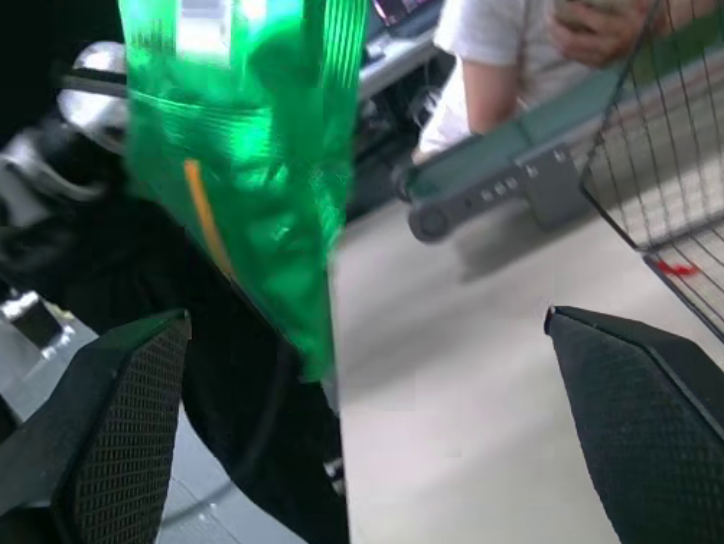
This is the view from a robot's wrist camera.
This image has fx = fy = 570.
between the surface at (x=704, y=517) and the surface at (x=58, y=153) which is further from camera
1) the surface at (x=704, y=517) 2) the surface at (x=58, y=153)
2) the surface at (x=58, y=153)
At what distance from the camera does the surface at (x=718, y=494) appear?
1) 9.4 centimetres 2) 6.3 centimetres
2) 6.3 centimetres
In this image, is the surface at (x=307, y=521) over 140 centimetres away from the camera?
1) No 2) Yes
1) No
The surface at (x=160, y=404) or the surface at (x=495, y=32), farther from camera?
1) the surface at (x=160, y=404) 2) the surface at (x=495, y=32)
2) the surface at (x=495, y=32)
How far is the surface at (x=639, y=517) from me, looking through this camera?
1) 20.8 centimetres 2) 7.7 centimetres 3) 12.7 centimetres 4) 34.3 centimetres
2) 7.7 centimetres
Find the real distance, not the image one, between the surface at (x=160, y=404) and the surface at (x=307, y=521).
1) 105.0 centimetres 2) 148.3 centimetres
1) 105.0 centimetres
